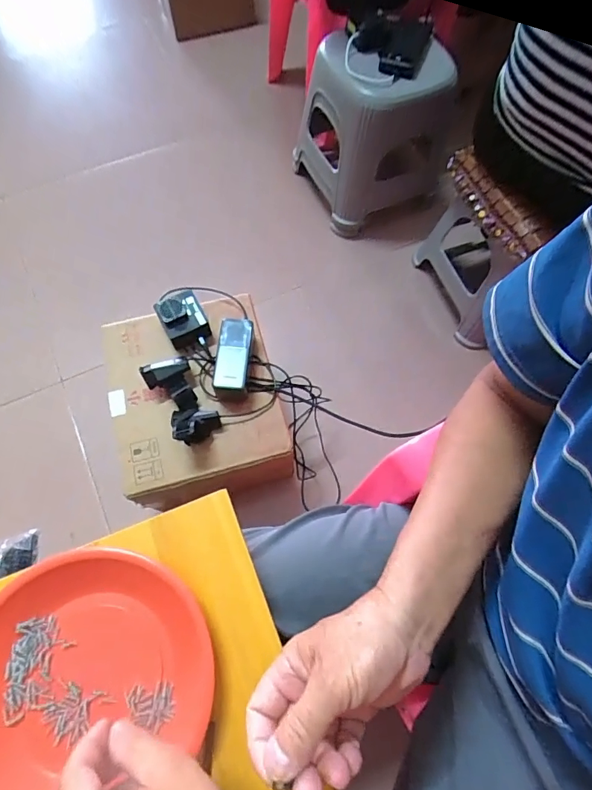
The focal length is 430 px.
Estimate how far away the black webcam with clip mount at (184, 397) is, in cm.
69.2
